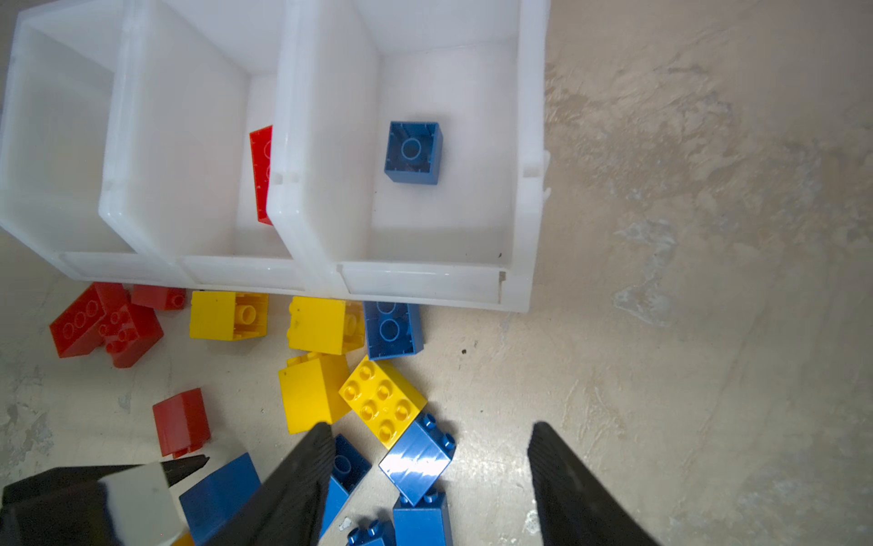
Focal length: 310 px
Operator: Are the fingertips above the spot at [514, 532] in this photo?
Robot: yes
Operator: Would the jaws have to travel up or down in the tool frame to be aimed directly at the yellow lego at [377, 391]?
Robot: down
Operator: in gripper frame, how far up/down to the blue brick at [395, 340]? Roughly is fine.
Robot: down 0.04 m
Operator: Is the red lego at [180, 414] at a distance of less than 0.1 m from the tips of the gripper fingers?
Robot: no
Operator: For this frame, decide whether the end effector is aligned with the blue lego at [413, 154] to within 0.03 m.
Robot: no
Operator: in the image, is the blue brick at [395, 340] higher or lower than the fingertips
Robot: higher
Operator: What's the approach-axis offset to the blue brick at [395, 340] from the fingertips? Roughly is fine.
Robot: 0.10 m
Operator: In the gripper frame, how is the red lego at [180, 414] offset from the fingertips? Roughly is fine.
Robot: left 0.20 m / down 0.11 m / forward 0.10 m
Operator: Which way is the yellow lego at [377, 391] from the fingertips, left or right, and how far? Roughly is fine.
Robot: left 0.04 m
